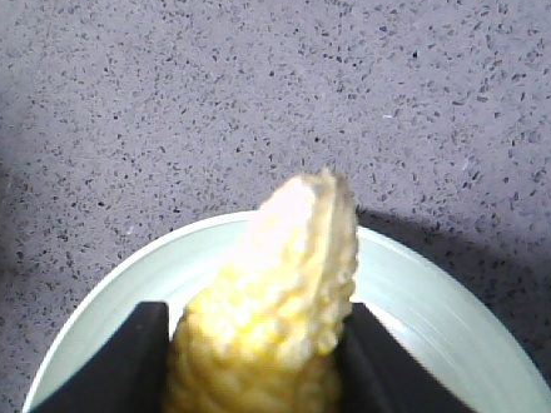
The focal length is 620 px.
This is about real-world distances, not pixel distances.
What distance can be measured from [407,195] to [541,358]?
0.221ft

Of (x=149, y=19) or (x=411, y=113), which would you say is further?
(x=149, y=19)

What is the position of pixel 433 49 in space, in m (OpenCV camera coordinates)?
(0.059, -0.059, 0.233)

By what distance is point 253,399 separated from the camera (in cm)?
10.2

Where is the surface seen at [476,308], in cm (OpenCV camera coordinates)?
(5.6, 2.9, 17.5)

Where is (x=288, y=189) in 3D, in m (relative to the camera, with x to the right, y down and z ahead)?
(0.002, -0.003, 0.111)

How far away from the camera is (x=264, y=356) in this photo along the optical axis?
102mm

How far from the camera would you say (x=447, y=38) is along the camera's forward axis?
0.23 m

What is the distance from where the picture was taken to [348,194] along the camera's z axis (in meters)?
0.11

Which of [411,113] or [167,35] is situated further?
[167,35]

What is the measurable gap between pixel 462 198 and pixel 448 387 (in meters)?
0.07

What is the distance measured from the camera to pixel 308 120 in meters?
0.25

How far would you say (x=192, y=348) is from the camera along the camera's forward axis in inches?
4.23

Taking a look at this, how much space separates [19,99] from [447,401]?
28.5 centimetres

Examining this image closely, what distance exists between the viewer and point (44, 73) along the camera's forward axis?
0.31 metres

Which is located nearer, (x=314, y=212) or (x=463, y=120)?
(x=314, y=212)

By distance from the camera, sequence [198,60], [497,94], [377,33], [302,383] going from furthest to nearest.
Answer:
[198,60] → [377,33] → [497,94] → [302,383]

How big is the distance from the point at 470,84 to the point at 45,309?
20.0 centimetres

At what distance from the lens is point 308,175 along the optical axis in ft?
0.38

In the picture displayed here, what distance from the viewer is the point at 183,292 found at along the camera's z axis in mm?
236

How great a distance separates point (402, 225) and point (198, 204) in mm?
86

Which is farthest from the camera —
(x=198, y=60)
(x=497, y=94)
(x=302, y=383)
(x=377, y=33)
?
(x=198, y=60)

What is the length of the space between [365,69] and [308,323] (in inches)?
6.27
